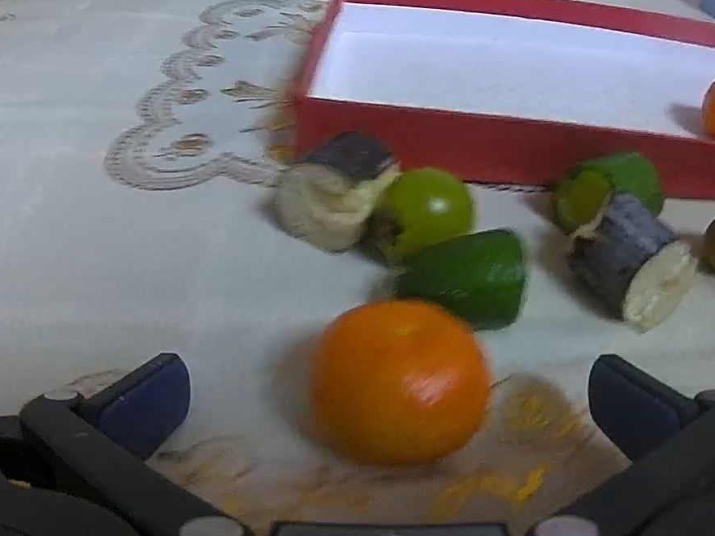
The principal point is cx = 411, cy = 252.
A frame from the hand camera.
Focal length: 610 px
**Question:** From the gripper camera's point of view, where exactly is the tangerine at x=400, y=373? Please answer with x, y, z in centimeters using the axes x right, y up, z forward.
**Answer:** (0.1, -3.5, 12.7)

